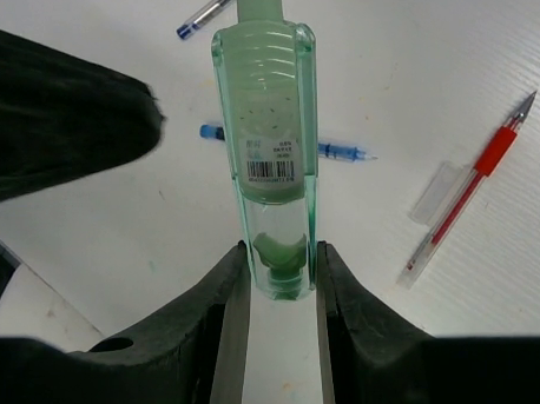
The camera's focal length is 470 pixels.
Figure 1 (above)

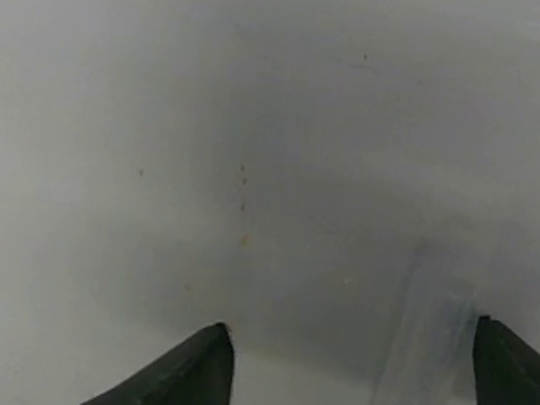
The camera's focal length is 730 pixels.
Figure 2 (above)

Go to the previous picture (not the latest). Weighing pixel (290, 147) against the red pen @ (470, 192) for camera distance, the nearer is pixel (290, 147).
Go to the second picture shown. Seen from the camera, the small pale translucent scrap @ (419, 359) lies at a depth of 6 in.
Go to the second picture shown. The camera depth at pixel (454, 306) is 6 in.
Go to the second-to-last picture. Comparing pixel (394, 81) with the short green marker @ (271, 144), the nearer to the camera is the short green marker @ (271, 144).
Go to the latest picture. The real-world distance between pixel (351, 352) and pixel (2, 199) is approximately 3 in.
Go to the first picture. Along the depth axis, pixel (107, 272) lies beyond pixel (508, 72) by 4 in.
